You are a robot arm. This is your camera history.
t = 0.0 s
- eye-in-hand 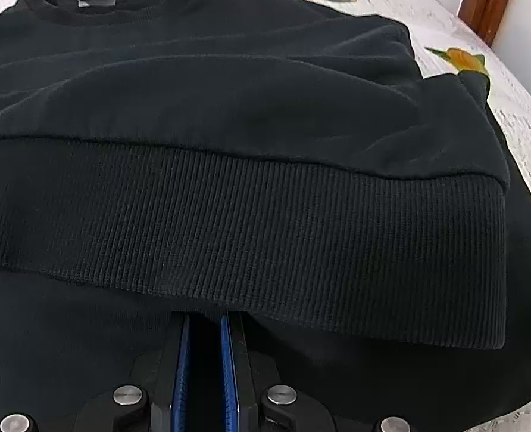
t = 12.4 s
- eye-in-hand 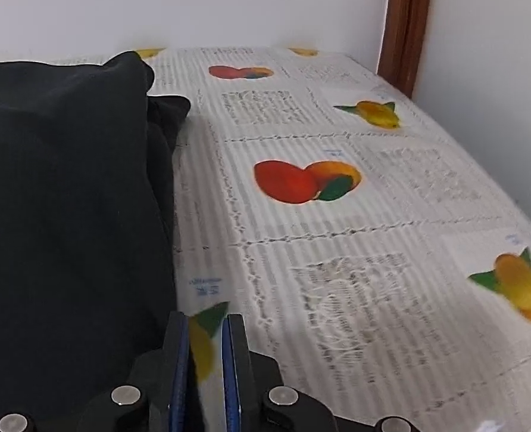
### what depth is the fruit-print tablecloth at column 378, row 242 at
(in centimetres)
22.8 cm.

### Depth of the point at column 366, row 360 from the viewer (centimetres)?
16.4 cm.

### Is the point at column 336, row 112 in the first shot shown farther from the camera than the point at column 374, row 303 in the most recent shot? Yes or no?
No.

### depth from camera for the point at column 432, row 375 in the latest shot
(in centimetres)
15.9 cm.

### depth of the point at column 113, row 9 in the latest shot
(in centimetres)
46.6 cm.

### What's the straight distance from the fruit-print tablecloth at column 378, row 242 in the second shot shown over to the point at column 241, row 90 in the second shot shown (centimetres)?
24.9 cm.

